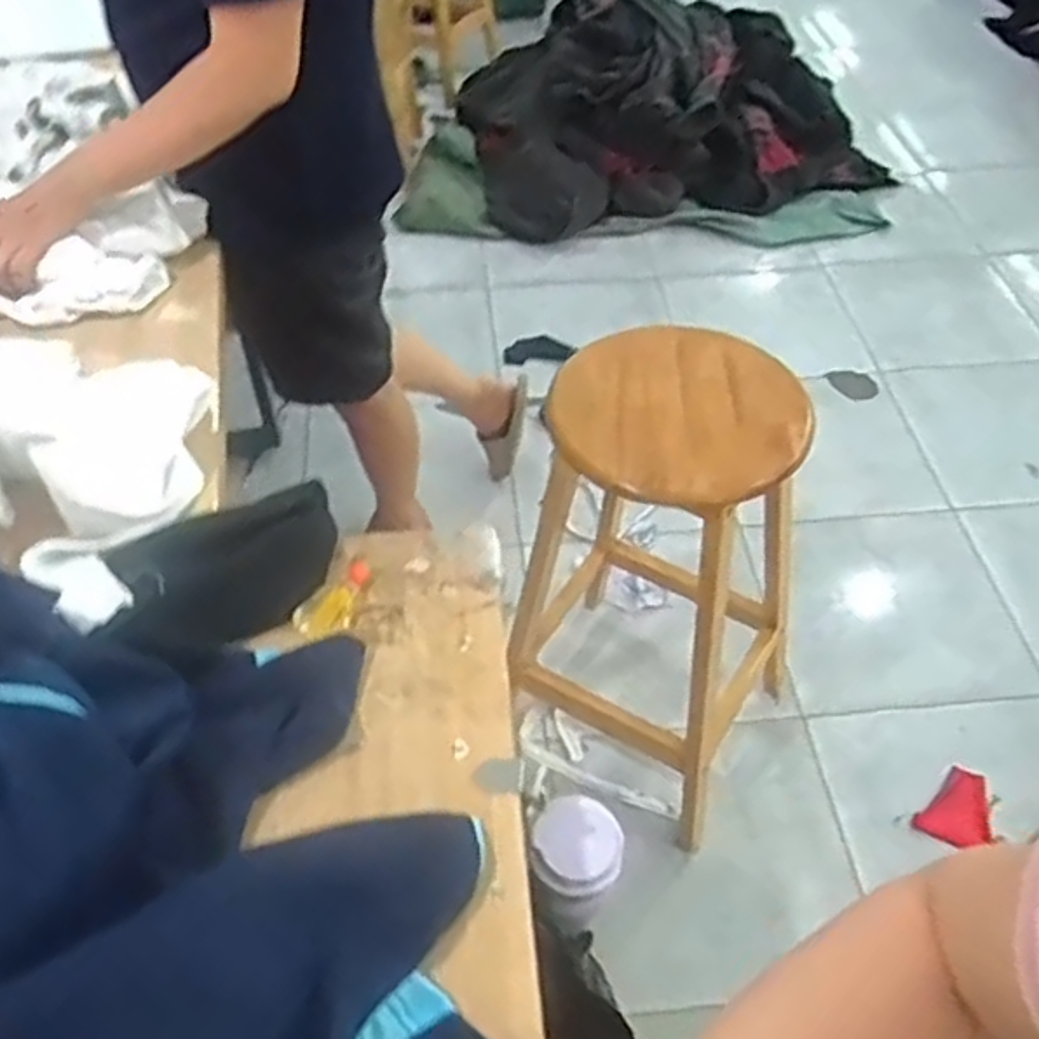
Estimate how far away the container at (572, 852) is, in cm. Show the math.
Endpoints: (577, 794), (577, 897)
True size ~ 7.2 cm
Apparent size = 897 - 794 = 103 px
Focal length ~ 990 px
Distance from the camera = focal length * true size / apparent size = 990 * 7.2 / 103 = 69.2 cm
